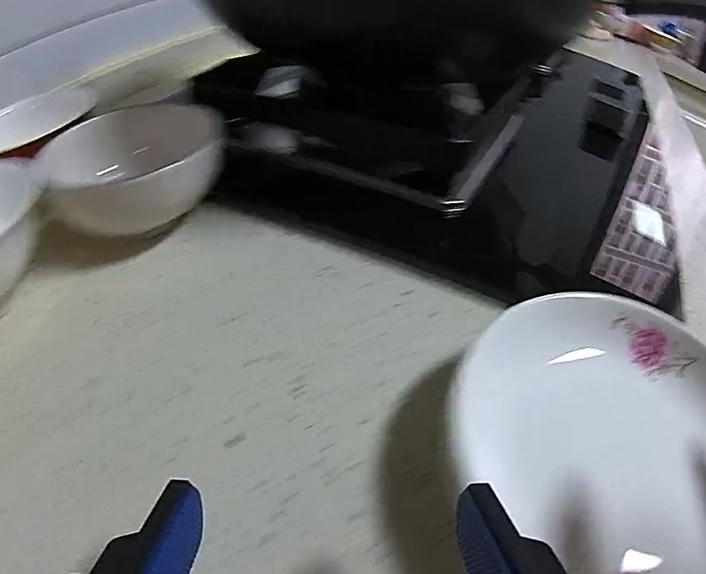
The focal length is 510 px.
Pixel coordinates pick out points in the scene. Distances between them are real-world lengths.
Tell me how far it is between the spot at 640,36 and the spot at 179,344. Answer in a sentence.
From the spot at 640,36 to the spot at 179,344 it is 58.9 in.
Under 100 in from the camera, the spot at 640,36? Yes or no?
yes
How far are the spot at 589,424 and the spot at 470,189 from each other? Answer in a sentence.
Measured point to point, the spot at 589,424 and the spot at 470,189 are 6.8 in apart.
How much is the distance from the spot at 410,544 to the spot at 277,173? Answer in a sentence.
The Euclidean distance from the spot at 410,544 to the spot at 277,173 measures 9.7 in.
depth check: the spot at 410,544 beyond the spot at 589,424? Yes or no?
no
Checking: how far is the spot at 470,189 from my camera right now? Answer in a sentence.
The estimated depth of the spot at 470,189 from the camera is 12.6 in.
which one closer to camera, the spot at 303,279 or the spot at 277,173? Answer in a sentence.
Between the spot at 303,279 and the spot at 277,173, the lens is nearest to the spot at 303,279.
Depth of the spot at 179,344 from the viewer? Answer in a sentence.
The spot at 179,344 is at a depth of 8.8 in.
